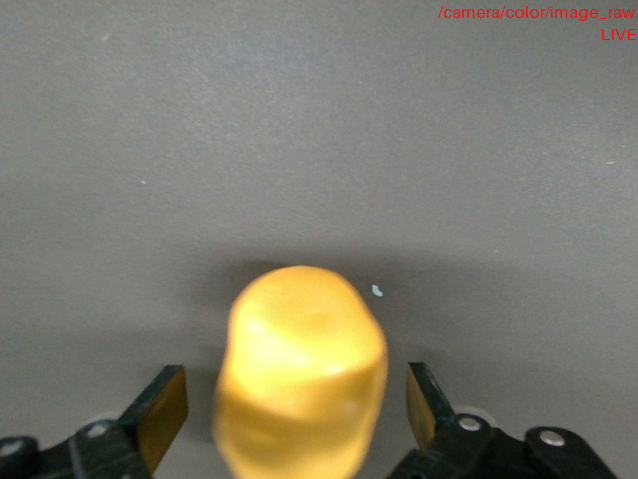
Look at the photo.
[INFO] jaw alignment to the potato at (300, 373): 0.3 cm to the right; 2.0 cm up.
